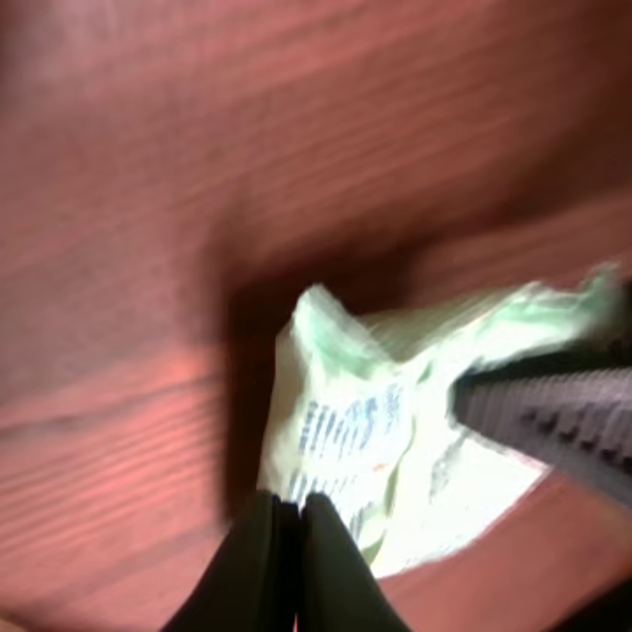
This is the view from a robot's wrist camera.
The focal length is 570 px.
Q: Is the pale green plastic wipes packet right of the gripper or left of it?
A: My answer: right.
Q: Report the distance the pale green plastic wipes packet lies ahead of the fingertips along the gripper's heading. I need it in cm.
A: Something like 6.6 cm.
